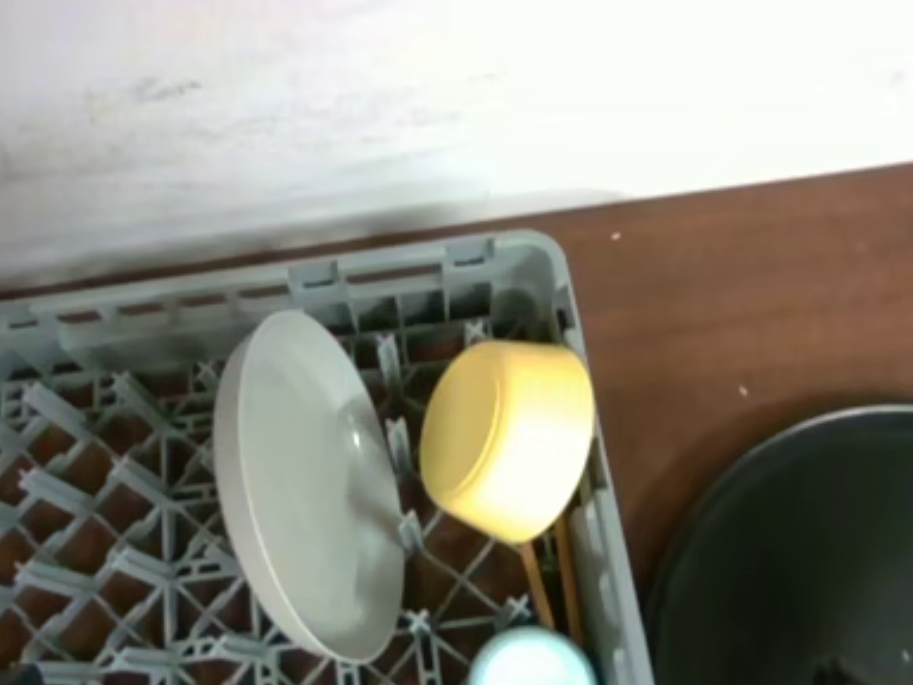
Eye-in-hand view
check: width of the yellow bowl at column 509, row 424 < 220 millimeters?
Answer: Yep
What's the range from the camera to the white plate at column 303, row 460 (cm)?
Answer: 42.9 centimeters
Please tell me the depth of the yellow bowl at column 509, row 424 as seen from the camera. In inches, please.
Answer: 15.6 inches
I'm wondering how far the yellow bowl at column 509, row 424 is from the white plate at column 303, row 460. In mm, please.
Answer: 118 millimeters
